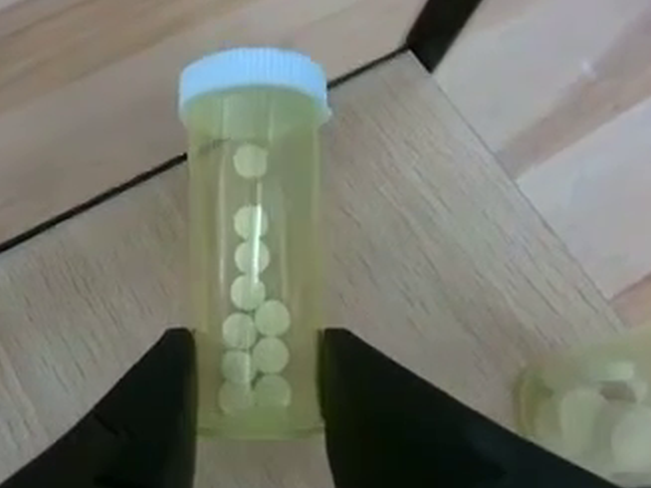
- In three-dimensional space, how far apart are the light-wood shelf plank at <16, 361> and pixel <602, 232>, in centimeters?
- ~16.9 cm
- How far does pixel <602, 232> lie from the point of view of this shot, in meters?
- ~0.207 m
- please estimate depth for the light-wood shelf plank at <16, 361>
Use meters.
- ~0.108 m
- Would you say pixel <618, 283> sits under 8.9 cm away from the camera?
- No
